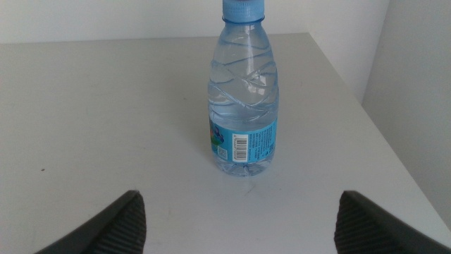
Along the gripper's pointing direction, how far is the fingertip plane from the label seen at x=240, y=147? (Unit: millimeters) 163 mm
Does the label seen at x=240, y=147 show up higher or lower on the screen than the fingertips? higher
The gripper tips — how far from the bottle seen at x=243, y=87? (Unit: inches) 6.1 in
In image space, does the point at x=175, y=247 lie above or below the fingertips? below
